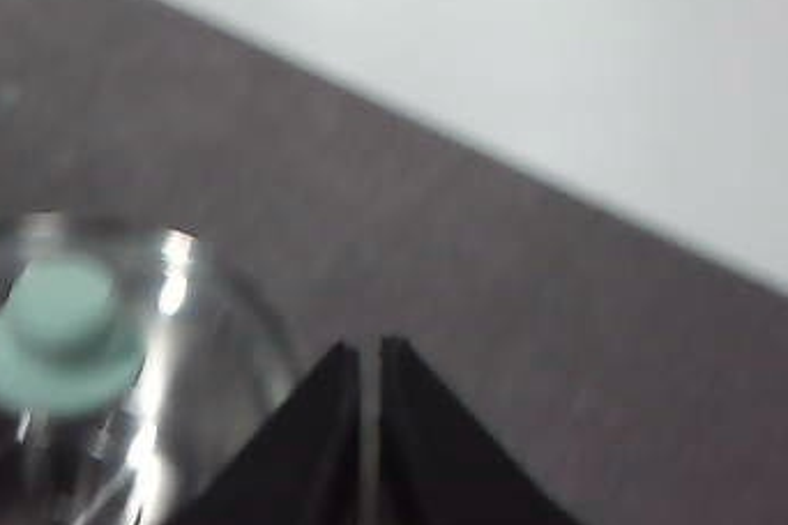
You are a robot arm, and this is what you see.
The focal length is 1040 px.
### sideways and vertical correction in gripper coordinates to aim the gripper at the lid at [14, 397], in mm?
left: 98 mm and down: 104 mm

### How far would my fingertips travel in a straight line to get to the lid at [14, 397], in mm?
201 mm

